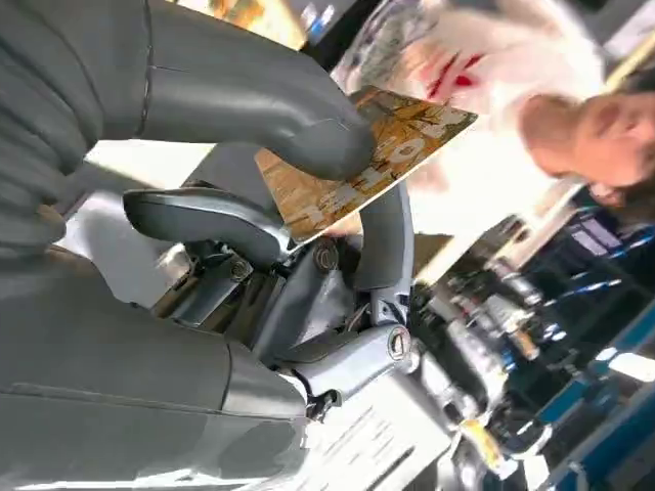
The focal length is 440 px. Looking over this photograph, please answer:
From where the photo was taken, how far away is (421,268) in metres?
2.54

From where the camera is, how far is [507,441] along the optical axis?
1.81 meters

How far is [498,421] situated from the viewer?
6.050 ft

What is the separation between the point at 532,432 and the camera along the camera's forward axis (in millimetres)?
1784

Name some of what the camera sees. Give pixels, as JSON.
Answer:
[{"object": "yellow-brown printed card", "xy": [385, 153]}]
